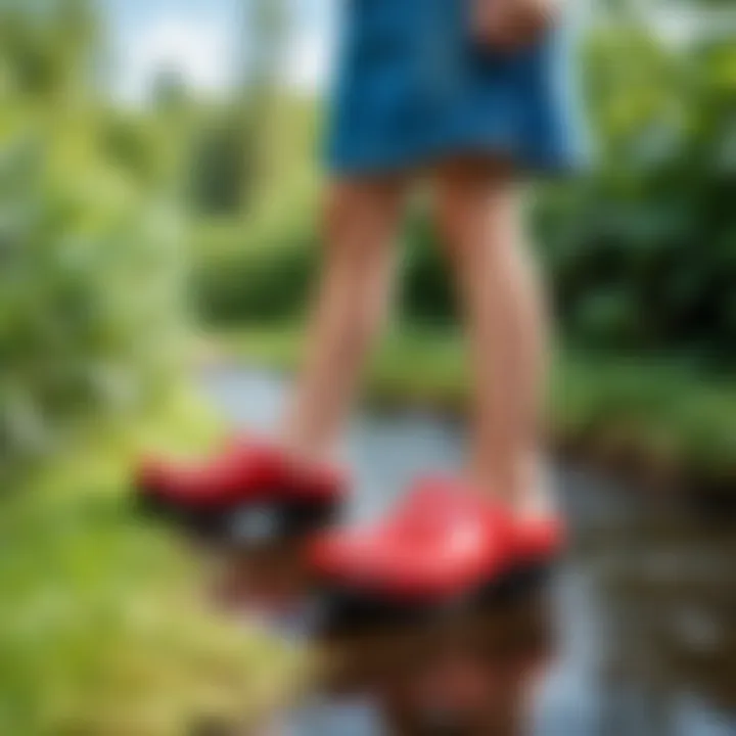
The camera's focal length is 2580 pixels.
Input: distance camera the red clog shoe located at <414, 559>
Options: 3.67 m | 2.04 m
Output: 2.04 m
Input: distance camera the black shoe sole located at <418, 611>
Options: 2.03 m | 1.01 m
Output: 2.03 m
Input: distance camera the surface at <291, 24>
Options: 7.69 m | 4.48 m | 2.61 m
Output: 2.61 m
